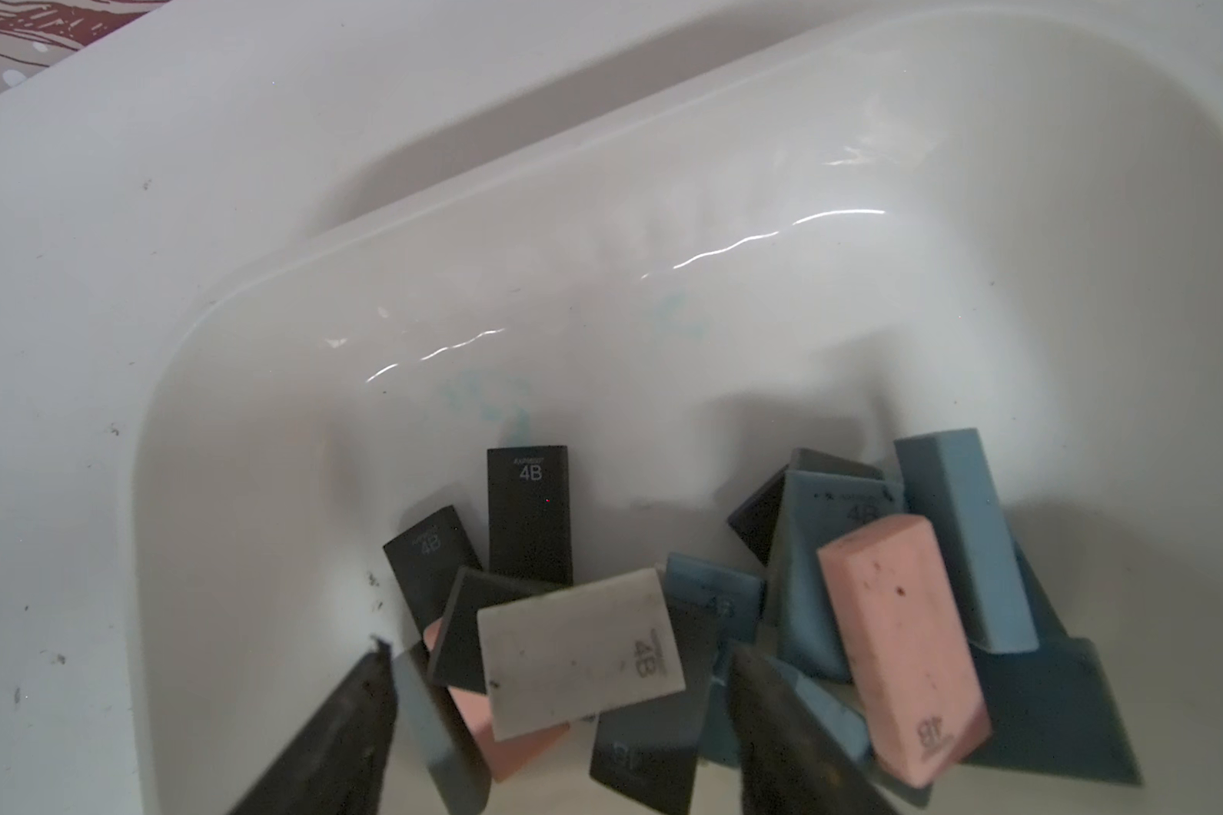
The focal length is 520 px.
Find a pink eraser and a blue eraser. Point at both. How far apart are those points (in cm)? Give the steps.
Pink eraser: at (886, 579), depth ≈ 10.9 cm
Blue eraser: at (1060, 733), depth ≈ 10.9 cm
Offset across the image ≈ 4.8 cm
Depth offset = 10.9 - 10.9 = 0.0 cm
Distance = √(offset across the image² + depth offset²) = √(4.8² + 0.0²) = 4.8 cm
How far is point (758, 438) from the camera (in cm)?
15.8
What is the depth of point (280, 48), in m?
0.23
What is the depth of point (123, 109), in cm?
24.0
